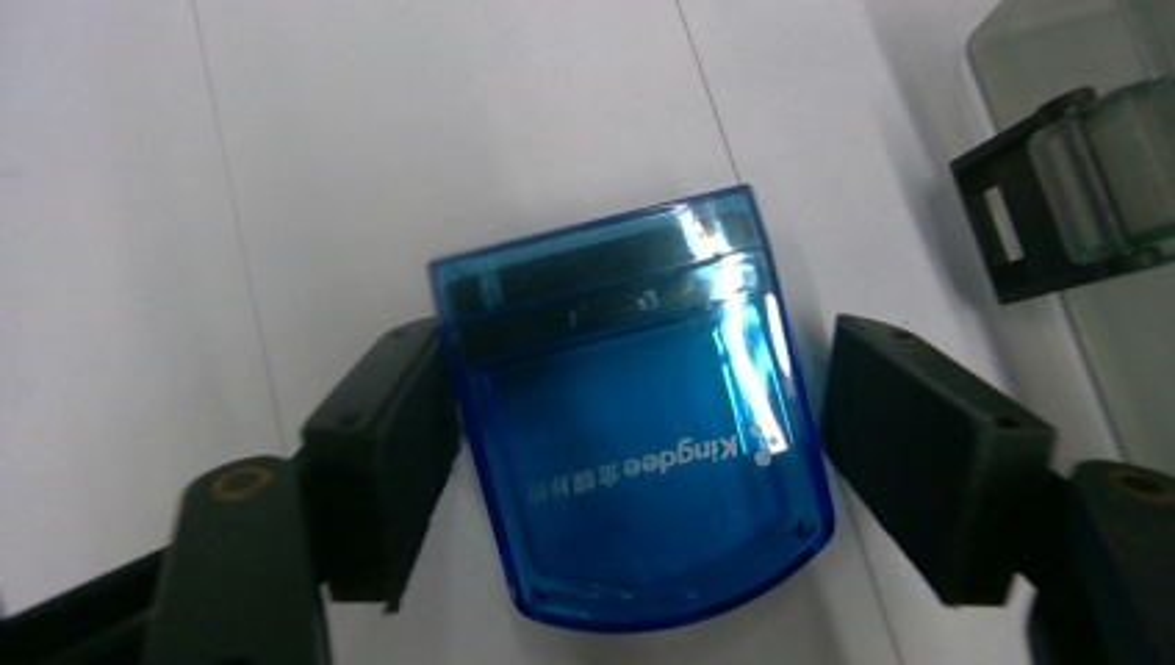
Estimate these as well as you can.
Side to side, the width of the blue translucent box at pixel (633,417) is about 5 centimetres.
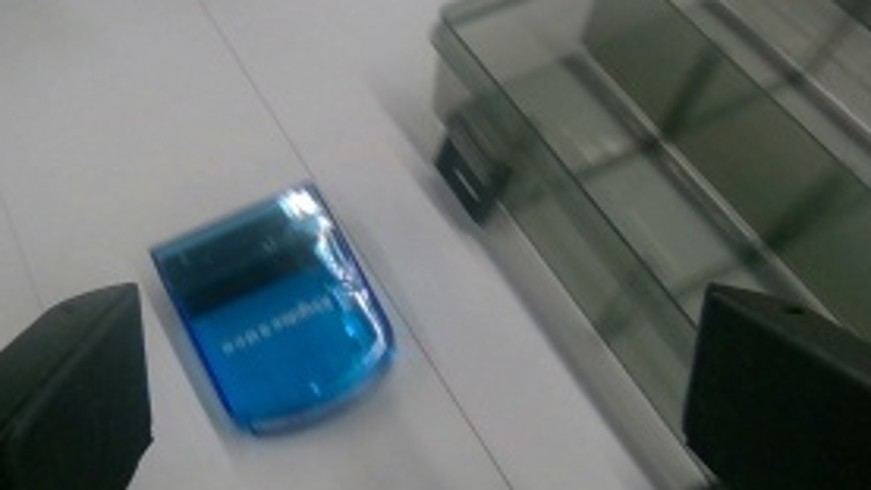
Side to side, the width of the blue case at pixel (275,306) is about 5 centimetres.
